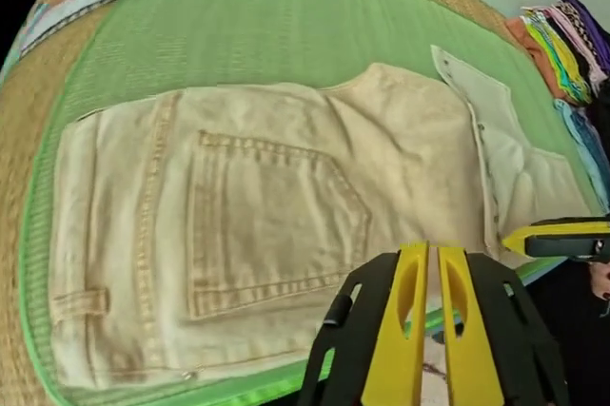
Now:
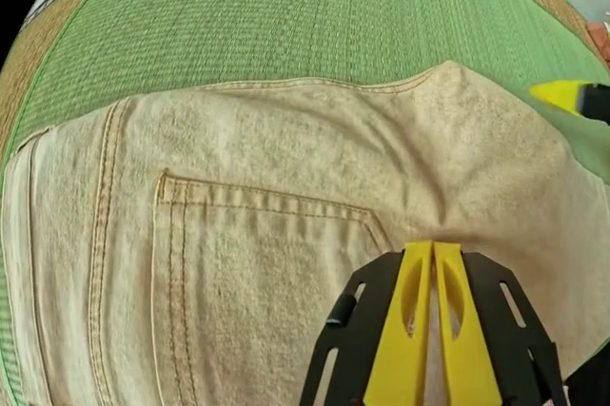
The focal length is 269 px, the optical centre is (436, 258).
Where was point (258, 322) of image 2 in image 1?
[260, 210]
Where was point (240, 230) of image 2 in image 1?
[250, 160]
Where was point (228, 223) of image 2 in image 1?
[243, 156]
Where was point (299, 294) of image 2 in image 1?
[285, 197]
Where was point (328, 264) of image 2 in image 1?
[304, 181]
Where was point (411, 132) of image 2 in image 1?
[352, 109]
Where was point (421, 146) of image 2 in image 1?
[359, 117]
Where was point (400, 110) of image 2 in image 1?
[343, 96]
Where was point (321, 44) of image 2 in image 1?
[288, 63]
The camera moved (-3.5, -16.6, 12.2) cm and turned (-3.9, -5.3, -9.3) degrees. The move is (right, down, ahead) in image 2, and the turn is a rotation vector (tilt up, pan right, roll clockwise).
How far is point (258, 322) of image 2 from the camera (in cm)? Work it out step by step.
Match in image 1: (260, 210)
Lens distortion: too large to triangulate
Estimated depth ≈ 18.8 cm
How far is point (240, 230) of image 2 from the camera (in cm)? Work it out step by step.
Match in image 1: (250, 160)
Lens distortion: too large to triangulate
Estimated depth ≈ 18.7 cm
